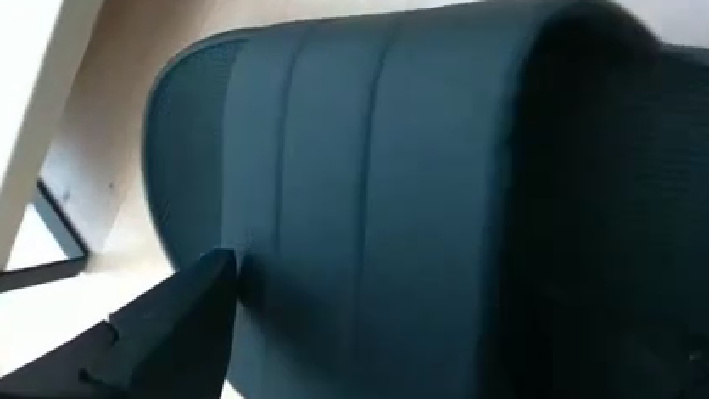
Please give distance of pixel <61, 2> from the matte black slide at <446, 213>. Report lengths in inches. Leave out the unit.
5.1
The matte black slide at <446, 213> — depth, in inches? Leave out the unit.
3.1
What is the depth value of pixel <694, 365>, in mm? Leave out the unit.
66
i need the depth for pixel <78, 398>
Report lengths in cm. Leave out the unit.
4.9
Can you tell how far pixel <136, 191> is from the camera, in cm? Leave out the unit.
20.4
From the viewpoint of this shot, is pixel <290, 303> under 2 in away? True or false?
False.
